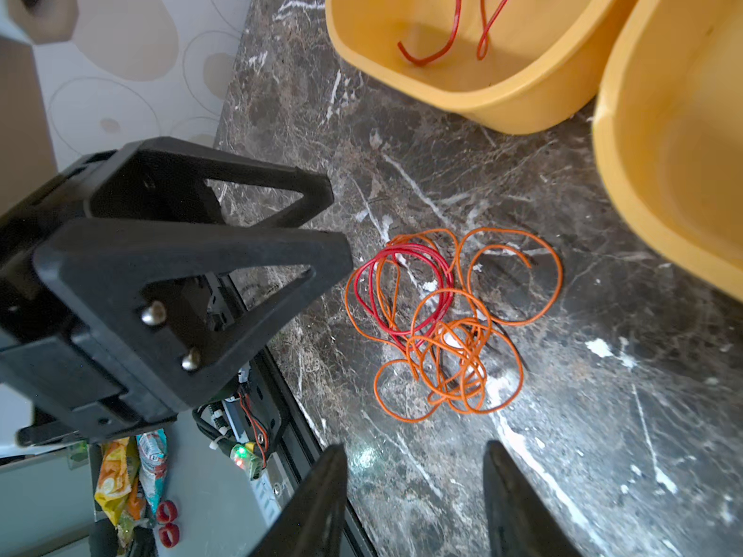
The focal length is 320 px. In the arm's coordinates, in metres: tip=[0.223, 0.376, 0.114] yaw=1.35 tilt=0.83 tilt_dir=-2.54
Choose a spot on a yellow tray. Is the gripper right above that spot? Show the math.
Yellow tray: at (730, 121)
Spot straight below the gripper: (525, 386)
Gap right in the image ≈ 0.084 m
Gap up in the image ≈ 0.109 m
Image right, in the arm's axes = (cos(yaw), sin(yaw)) = (cos(1.35), sin(1.35)) = (0.219, 0.976)
Image up, in the arm's axes = (-sin(yaw), cos(yaw)) = (-0.976, 0.219)
Move = gap right · image right + gap up · image up = 0.084 · (0.219, 0.976) + 0.109 · (-0.976, 0.219) = (-0.088, 0.106) m
Goal = tip + move = (0.223, 0.376) + (-0.088, 0.106) = (0.135, 0.482) m
Length of the move = √((-0.088)² + 0.106²) = 0.138 m
Lined up (within 0.02 m)? 0.138 ≥ 0.02, so no
